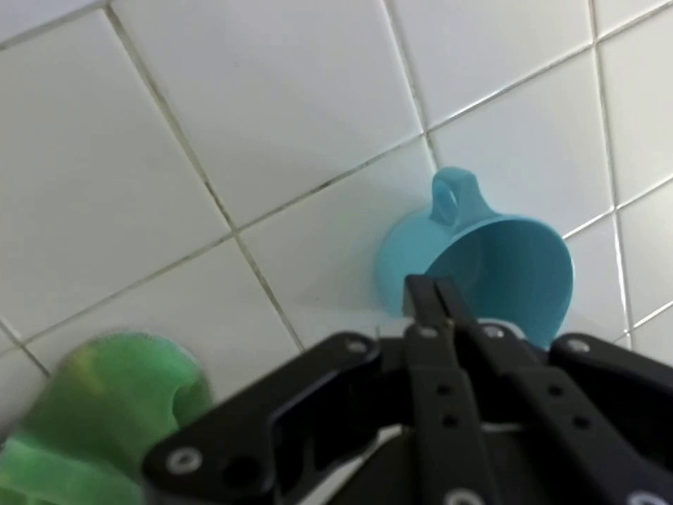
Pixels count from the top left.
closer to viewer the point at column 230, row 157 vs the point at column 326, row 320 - The point at column 230, row 157
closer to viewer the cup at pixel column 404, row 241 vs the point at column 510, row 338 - The point at column 510, row 338
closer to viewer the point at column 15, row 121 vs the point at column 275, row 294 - The point at column 15, row 121
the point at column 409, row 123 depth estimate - 26 cm
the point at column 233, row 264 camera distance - 26 cm
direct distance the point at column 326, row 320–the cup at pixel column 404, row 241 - 7 cm
